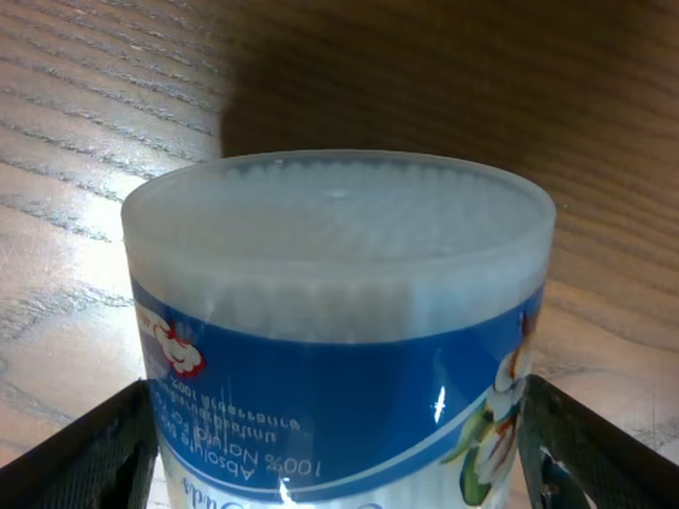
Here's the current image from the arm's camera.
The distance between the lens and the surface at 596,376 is 6 inches.
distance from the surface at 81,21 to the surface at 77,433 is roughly 4 inches
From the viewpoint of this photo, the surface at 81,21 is 4 inches away.
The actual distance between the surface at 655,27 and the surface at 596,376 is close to 4 inches.
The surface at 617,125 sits 5 inches from the camera.
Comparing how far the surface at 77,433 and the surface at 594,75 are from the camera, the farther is the surface at 594,75.
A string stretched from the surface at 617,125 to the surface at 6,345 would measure 7 inches.
